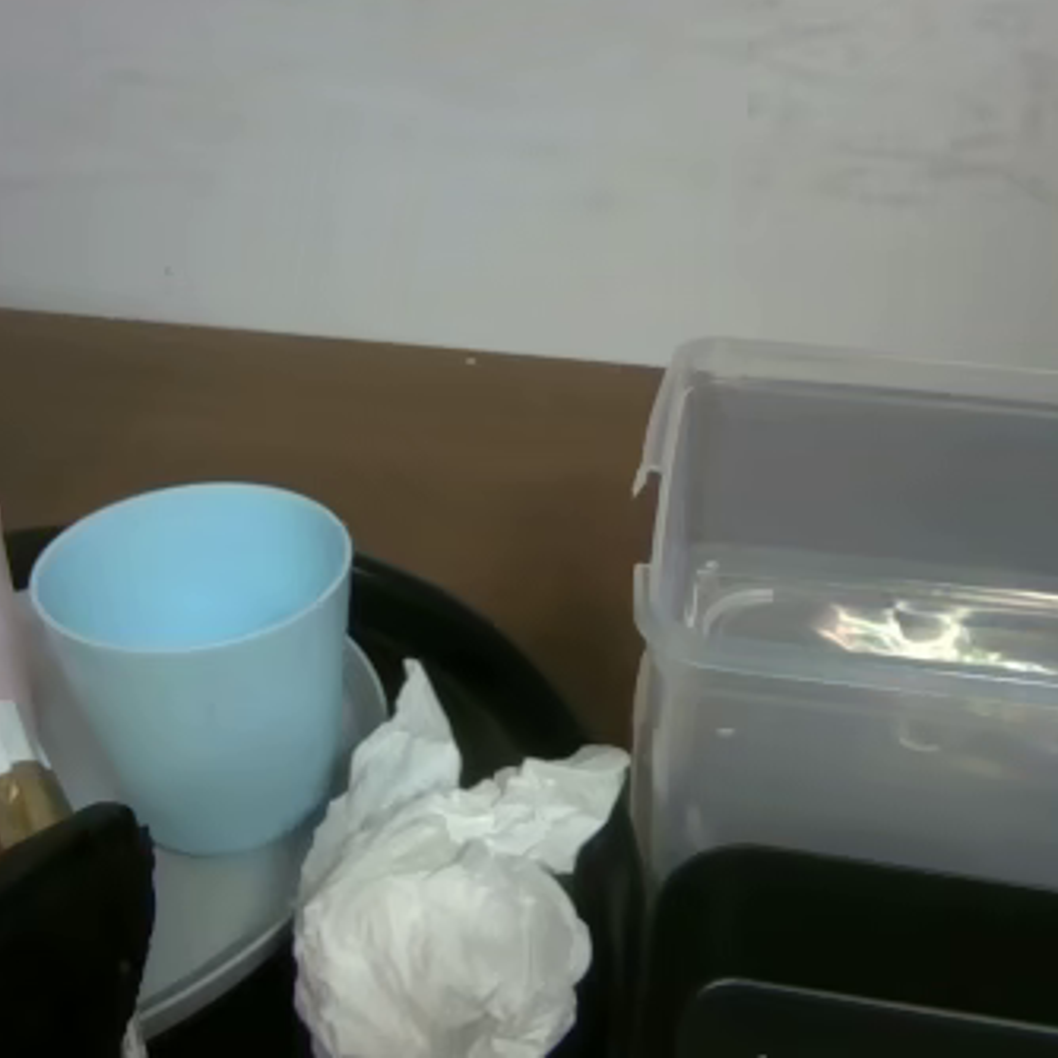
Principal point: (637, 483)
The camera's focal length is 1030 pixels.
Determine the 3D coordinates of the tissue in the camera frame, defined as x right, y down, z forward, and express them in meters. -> -0.044, 0.098, 0.225
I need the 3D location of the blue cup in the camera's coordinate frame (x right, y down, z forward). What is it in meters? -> -0.126, 0.029, 0.291
